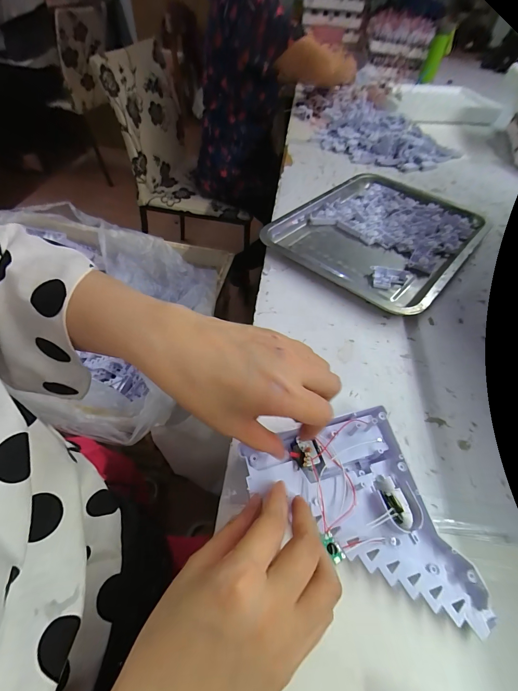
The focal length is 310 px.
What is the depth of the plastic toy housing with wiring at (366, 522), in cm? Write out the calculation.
Edges: (349, 414), (479, 638)
Physical size: about 19.6 cm
Size in the image = sqrt((479 - 349)^2 + (638 - 414)^2) = 259 px
Distance from the camera = focal length * physical size / size in the image = 310 * 19.6 / 259 = 23.5 cm
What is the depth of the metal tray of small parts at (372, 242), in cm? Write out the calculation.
Edges: (270, 222), (428, 307)
Physical size: about 29.3 cm
Size in the image = sqrt((428 - 270)^2 + (307 - 222)^2) = 179 px
Distance from the camera = focal length * physical size / size in the image = 310 * 29.3 / 179 = 50.7 cm
